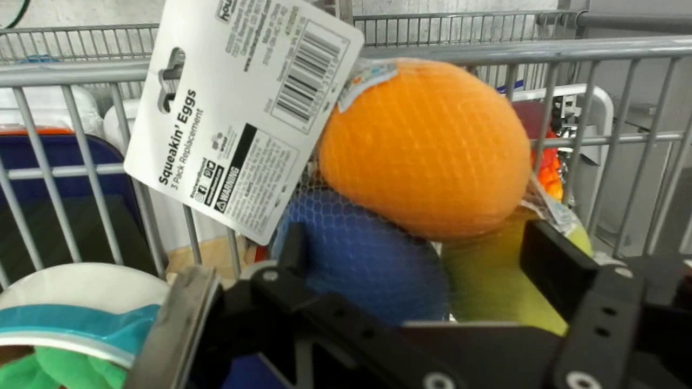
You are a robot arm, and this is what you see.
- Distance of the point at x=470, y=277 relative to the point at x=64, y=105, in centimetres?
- About 64.0 centimetres
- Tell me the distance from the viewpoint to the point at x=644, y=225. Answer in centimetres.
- About 66.2 centimetres
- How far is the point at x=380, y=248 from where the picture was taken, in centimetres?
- About 15.0 centimetres
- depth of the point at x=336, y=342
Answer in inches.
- About 3.3 inches
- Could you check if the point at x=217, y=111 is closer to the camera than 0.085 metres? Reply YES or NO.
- NO
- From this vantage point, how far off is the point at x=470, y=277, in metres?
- About 0.169 metres
